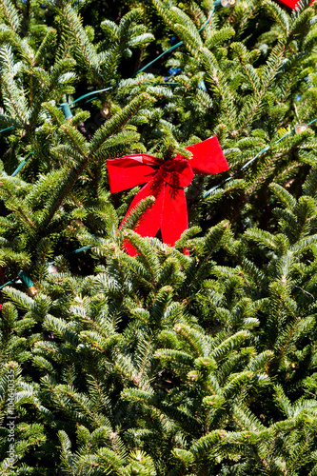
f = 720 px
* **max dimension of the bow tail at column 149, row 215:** 9.0 cm.
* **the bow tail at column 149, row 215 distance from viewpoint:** 84.2 cm.
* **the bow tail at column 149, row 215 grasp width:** 3.9 cm.
